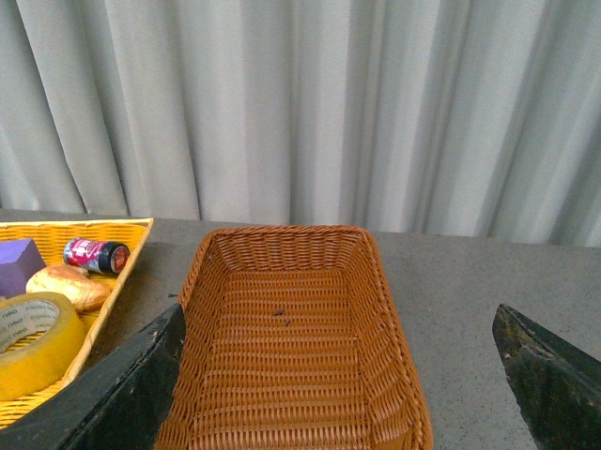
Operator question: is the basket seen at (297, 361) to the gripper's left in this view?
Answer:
yes
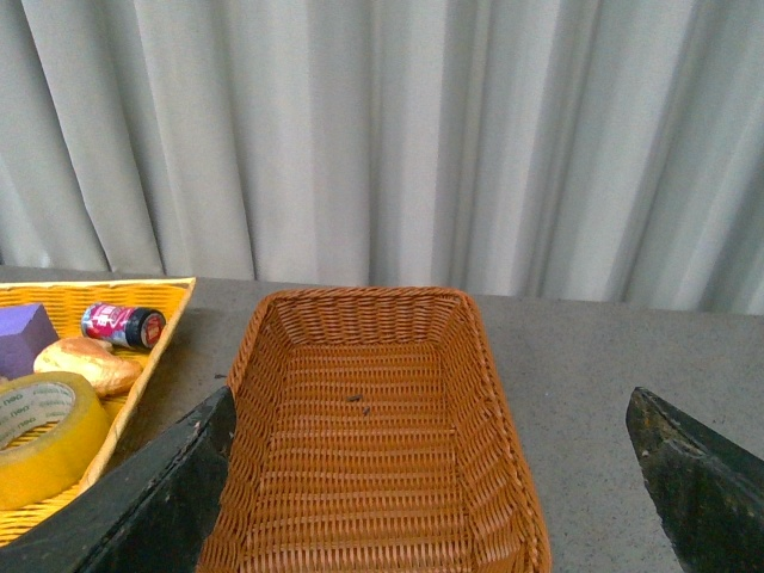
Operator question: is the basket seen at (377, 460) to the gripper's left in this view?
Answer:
yes
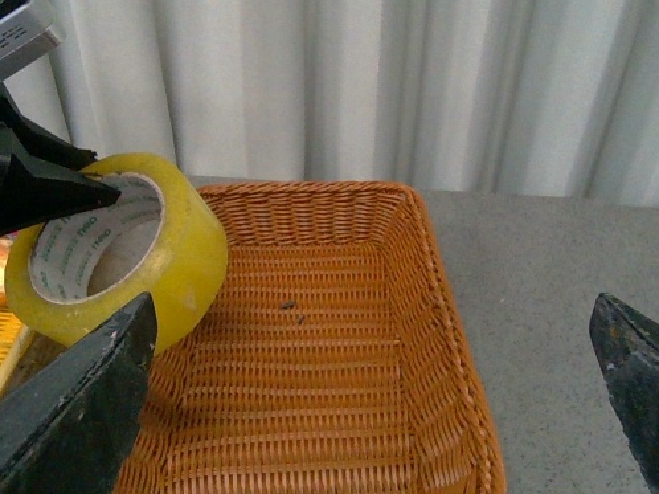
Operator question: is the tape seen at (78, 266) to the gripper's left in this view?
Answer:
yes
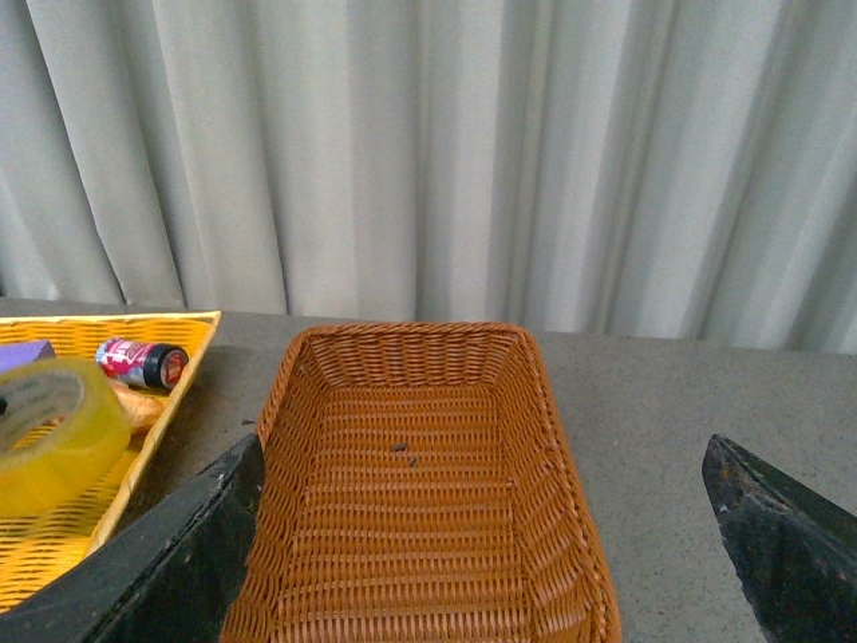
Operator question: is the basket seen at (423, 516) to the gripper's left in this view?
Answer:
yes
